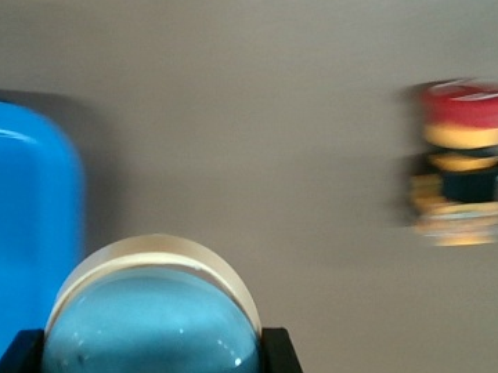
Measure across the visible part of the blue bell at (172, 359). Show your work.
Physical size: about 5.5 cm
Edges: (42, 359), (260, 359)
Size in pixels = 260 - 42 = 218 px
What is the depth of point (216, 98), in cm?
26.5
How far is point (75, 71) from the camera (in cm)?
26.1
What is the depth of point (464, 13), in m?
0.25
